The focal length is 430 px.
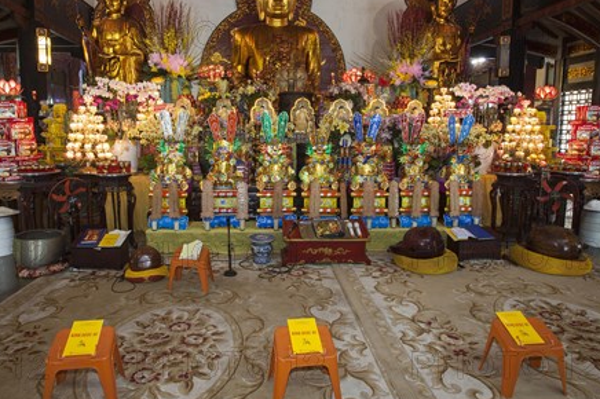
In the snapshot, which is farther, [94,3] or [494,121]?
[94,3]

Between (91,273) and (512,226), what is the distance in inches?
190

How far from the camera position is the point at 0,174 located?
4331 mm

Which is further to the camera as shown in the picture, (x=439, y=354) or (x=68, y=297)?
(x=68, y=297)

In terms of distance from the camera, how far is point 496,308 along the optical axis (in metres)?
3.13

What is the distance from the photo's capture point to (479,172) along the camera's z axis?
5.54m

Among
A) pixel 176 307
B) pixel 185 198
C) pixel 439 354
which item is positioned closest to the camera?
pixel 439 354

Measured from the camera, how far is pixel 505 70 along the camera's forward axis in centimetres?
757

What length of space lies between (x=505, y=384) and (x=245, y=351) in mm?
1307

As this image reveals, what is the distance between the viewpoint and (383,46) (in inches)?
388

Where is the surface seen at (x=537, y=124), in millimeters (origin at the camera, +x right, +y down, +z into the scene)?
(2969, -952, 5598)

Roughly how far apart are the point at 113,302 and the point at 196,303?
62 centimetres

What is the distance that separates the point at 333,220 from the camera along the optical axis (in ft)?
14.0

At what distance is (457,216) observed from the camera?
193 inches

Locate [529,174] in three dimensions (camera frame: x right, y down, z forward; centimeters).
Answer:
(252, -29, 495)

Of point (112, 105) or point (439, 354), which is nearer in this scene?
point (439, 354)

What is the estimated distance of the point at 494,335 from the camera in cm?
227

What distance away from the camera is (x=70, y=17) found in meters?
8.12

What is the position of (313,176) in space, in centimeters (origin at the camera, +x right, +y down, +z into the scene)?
(13, -25, 463)

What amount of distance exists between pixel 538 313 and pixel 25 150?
16.6 feet

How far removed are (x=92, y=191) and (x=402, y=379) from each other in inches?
147

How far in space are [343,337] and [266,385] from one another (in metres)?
0.67

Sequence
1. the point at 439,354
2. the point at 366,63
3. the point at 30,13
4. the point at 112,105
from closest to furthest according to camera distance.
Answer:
the point at 439,354 < the point at 112,105 < the point at 30,13 < the point at 366,63
